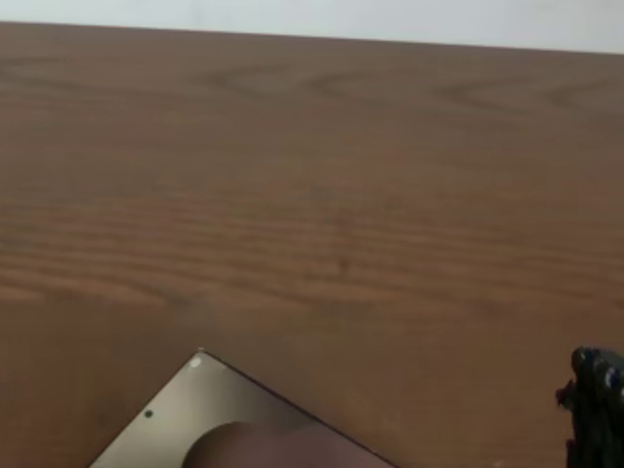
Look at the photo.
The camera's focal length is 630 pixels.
The camera sees the phone at a depth of 0.249 metres.
For the fingers to point right at the phone, the wrist-cam view says move down.
Compared with the jaws, the phone is off to the left.
